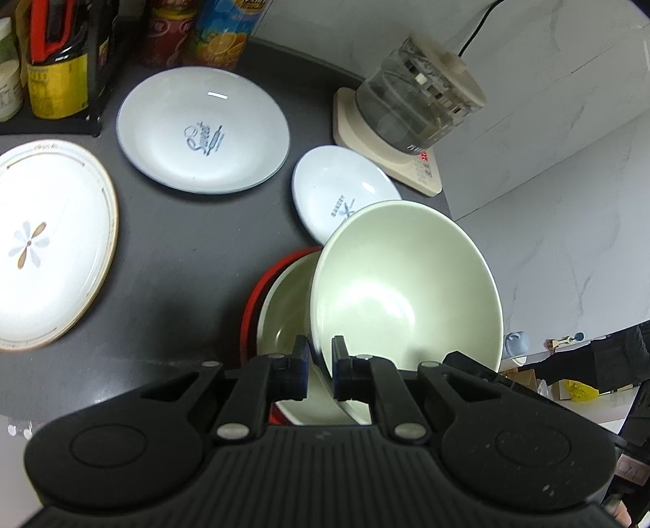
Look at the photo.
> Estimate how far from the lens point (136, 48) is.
29 centimeters
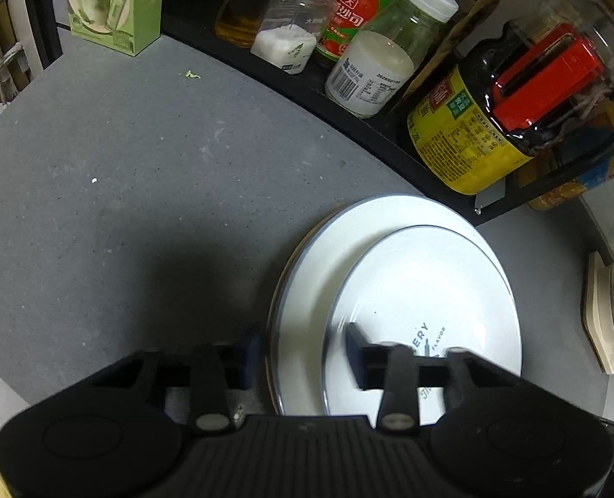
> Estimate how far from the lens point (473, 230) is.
22 centimeters
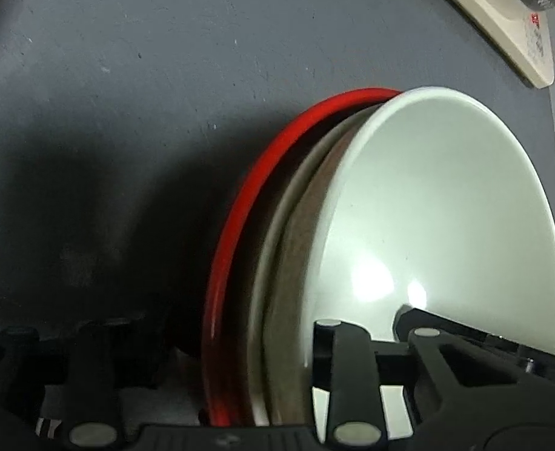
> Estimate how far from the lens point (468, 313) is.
21 centimeters
